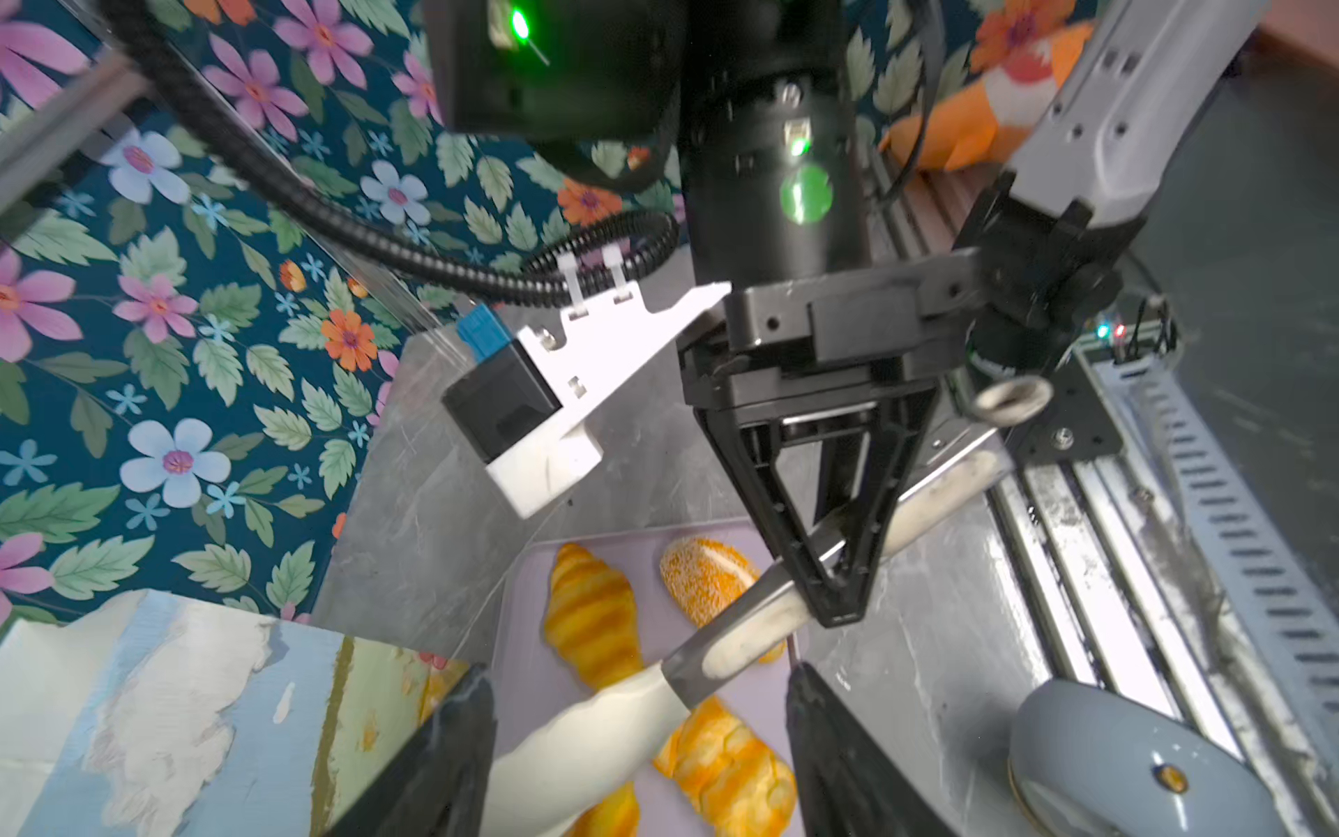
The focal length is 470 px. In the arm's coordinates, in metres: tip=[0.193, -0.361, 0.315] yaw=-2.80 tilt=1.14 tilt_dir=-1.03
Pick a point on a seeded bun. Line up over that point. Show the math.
Seeded bun: pixel (707, 581)
Spot straight below the gripper: (813, 758)
Error right in the picture ≈ -0.048 m
Error up in the picture ≈ 0.101 m
Picture right, in the arm's axes = (cos(yaw), sin(yaw)) = (cos(-2.80), sin(-2.80)) = (-0.942, -0.335)
Picture up, in the arm's axes = (-sin(yaw), cos(yaw)) = (0.335, -0.942)
Move = error right × picture right + error up × picture up = -0.048 × (-0.942, -0.335) + 0.101 × (0.335, -0.942) = (0.079, -0.079) m
Goal = tip + move = (0.193, -0.361) + (0.079, -0.079) = (0.272, -0.440) m
Length of the move = √(0.079² + (-0.079)²) = 0.112 m
Already lined up (within 0.02 m)? 0.112 ≥ 0.02, so no
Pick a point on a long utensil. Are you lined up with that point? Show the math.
Long utensil: pixel (746, 631)
Spot straight below the gripper: (813, 758)
Error right in the picture ≈ 0.009 m (as if seen from straight overhead; perspective puts the point's pixel left of the landing spot)
Error up in the picture ≈ 0.025 m
Picture right, in the arm's axes = (cos(yaw), sin(yaw)) = (cos(-2.80), sin(-2.80)) = (-0.942, -0.335)
Picture up, in the arm's axes = (-sin(yaw), cos(yaw)) = (0.335, -0.942)
Move = error right × picture right + error up × picture up = 0.009 × (-0.942, -0.335) + 0.025 × (0.335, -0.942) = (0.000, -0.027) m
Goal = tip + move = (0.193, -0.361) + (0.000, -0.027) = (0.193, -0.388) m
Length of the move = √(0.000² + (-0.027)²) = 0.027 m
Lined up (within 0.02 m)? 0.027 ≥ 0.02, so no
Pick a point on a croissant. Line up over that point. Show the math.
Croissant: pixel (590, 616)
Spot straight below the gripper: (813, 758)
Error right in the picture ≈ -0.148 m
Error up in the picture ≈ 0.091 m
Picture right, in the arm's axes = (cos(yaw), sin(yaw)) = (cos(-2.80), sin(-2.80)) = (-0.942, -0.335)
Picture up, in the arm's axes = (-sin(yaw), cos(yaw)) = (0.335, -0.942)
Move = error right × picture right + error up × picture up = -0.148 × (-0.942, -0.335) + 0.091 × (0.335, -0.942) = (0.170, -0.036) m
Goal = tip + move = (0.193, -0.361) + (0.170, -0.036) = (0.363, -0.397) m
Length of the move = √(0.170² + (-0.036)²) = 0.174 m
Already lined up (within 0.02 m)? 0.174 ≥ 0.02, so no
